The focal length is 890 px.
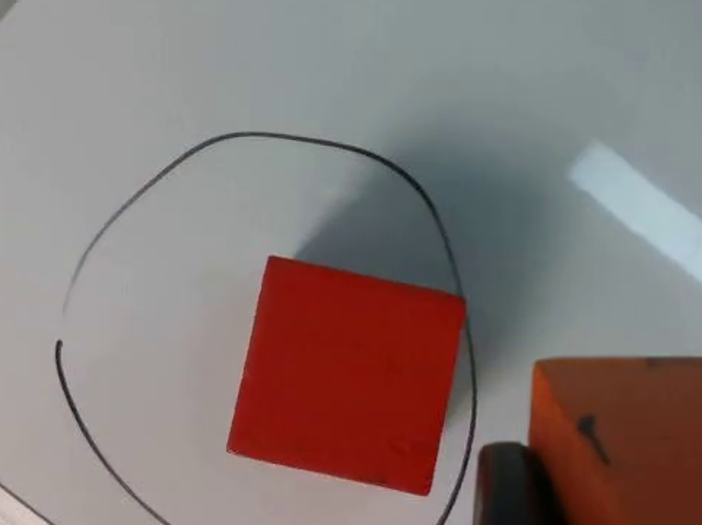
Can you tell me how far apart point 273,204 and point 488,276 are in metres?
0.069

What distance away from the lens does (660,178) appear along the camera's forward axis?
0.889 ft

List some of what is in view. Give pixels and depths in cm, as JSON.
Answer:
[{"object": "orange cube", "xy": [696, 471], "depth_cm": 9.2}, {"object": "red cube", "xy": [348, 372], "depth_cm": 21.6}]

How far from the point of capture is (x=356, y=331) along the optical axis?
0.217 m

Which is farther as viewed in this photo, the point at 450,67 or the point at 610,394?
the point at 450,67

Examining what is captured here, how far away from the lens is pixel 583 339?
26.7 cm

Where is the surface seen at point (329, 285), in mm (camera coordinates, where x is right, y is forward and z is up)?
(-5, 218, -6)

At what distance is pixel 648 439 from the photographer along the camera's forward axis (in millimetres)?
100

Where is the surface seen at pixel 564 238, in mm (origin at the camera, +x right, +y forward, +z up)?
(65, 270, 7)

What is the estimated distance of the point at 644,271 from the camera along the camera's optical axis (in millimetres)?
269

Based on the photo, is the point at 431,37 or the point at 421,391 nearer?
the point at 421,391

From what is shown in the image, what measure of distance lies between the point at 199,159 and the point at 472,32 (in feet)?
0.304

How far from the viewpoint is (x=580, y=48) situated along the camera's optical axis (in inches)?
10.84

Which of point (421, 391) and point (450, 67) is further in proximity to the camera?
point (450, 67)

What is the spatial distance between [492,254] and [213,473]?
105 mm

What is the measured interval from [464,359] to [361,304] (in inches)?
2.41

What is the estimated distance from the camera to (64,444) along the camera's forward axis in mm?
269

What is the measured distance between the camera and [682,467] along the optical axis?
0.306 feet
